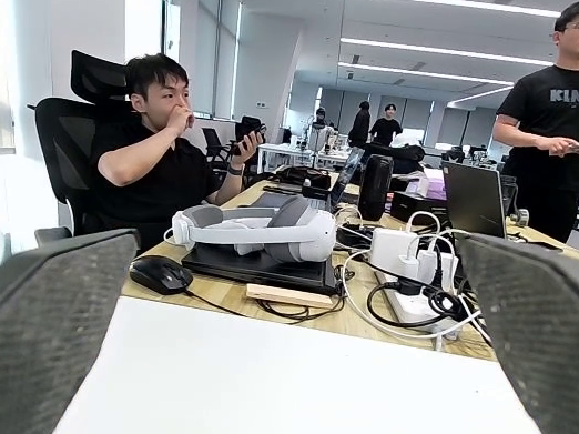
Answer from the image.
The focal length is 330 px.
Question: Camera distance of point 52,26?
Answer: As far as I can tell, point 52,26 is 118.6 cm from the camera.

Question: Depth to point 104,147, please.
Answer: The image puts point 104,147 at a depth of 102.1 cm.

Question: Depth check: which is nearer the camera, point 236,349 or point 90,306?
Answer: Between point 90,306 and point 236,349, the nearer to the camera turns out to be point 90,306.

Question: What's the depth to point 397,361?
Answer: The distance from the camera to point 397,361 is 39.7 cm.

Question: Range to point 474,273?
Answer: Along the camera's viewing axis, point 474,273 is 8.1 cm out.

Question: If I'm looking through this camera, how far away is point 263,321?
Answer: The image puts point 263,321 at a depth of 45.2 cm.

